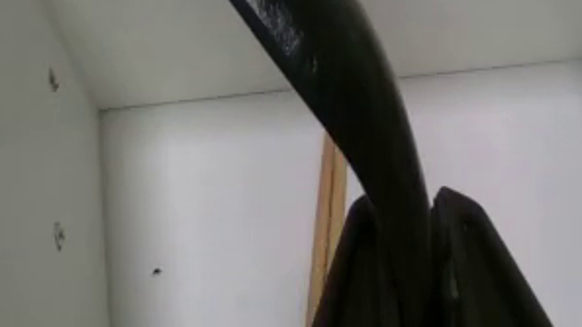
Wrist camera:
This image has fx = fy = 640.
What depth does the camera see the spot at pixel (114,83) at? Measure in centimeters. 30 cm
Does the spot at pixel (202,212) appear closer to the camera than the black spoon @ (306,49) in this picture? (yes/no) No
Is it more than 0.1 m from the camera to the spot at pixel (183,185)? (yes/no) Yes
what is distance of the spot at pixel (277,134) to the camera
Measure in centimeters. 32 cm
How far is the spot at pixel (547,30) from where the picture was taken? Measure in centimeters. 30 cm
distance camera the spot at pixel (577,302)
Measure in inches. 11 in
